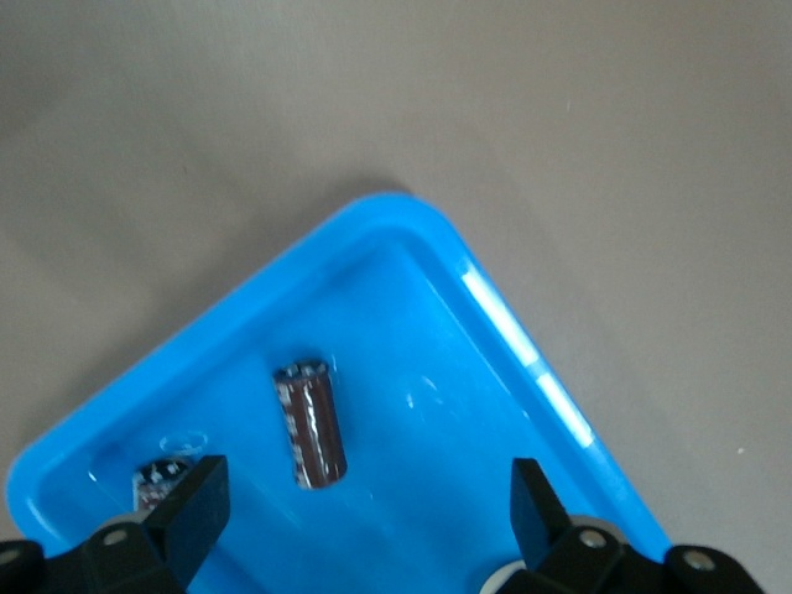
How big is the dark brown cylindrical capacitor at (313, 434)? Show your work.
True span ~ 6.4 cm
Endpoints: (298, 362), (325, 485)
Span in pixels = sqrt((325 - 298)**2 + (485 - 362)**2) = 126 px
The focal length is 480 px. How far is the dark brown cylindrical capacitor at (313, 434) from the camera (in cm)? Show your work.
Distance = focal length * true span / span in pixels = 480 * 6.4 / 126 = 24.4 cm
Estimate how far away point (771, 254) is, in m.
0.267
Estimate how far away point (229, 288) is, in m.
0.250
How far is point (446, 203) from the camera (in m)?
0.248
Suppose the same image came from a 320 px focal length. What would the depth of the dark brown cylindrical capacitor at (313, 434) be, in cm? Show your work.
Distance = focal length * true span / span in pixels = 320 * 6.4 / 126 = 16.3 cm
